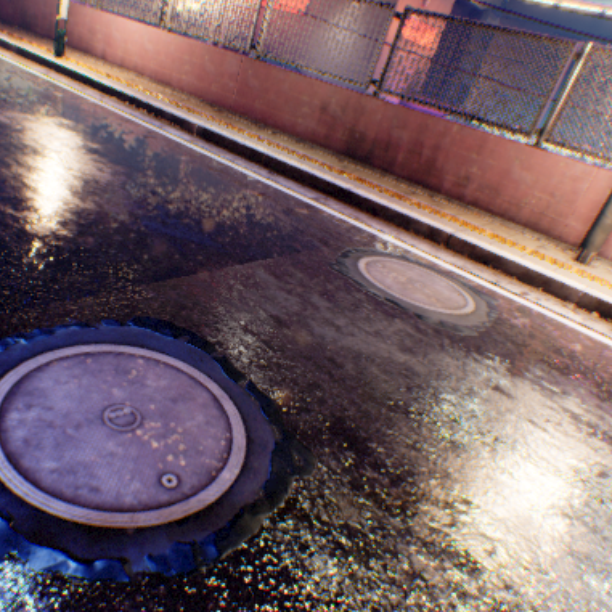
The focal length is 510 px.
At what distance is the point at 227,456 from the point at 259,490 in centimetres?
19

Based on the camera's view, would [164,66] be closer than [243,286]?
No

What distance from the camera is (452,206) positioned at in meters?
7.54

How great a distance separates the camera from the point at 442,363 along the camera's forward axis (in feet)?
11.3

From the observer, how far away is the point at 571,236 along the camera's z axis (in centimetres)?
713

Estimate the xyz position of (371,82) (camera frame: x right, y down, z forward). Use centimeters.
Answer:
(97, -348, 814)

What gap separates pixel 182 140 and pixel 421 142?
3.54 meters

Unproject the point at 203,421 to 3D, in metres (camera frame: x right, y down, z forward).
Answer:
(-0.45, 0.50, 2.18)

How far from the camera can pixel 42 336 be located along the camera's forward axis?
2303mm

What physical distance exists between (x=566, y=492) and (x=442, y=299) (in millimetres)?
2135

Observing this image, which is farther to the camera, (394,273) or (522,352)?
(394,273)

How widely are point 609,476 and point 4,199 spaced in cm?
416

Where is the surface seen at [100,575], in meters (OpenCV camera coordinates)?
(-0.60, 0.79, 1.44)

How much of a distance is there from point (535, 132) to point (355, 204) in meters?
2.70

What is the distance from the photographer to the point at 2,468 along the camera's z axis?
1.63 metres

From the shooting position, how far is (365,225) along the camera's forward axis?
19.7ft

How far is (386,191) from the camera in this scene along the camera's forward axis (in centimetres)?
700

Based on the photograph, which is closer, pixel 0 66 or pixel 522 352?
pixel 522 352

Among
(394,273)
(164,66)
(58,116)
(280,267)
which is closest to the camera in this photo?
(280,267)

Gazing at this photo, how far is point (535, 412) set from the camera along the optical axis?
10.7ft

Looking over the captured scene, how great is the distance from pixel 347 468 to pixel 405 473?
0.28 m

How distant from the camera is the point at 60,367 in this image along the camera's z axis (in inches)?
85.1

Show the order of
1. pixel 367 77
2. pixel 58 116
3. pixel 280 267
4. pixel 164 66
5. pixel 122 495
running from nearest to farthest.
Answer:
pixel 122 495 → pixel 280 267 → pixel 58 116 → pixel 367 77 → pixel 164 66
